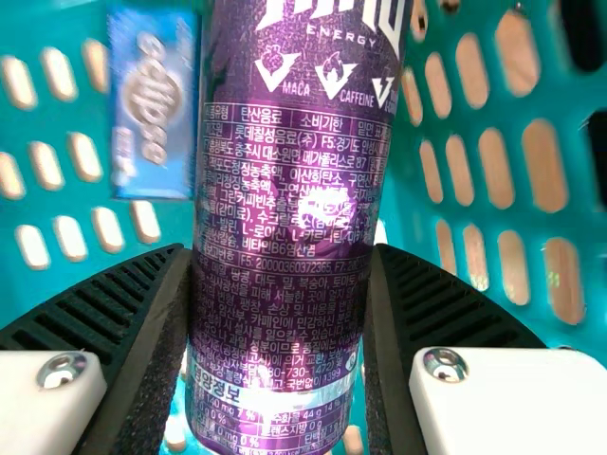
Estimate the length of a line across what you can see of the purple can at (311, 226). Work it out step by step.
Actual span ≈ 5.1 cm
Edge pixels: (194, 221), (375, 230)
Apparent span = √((375 - 194)² + (230 - 221)²) = 181 px
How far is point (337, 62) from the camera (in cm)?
8.6
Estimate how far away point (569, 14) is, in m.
0.09
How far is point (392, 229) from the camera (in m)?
0.18
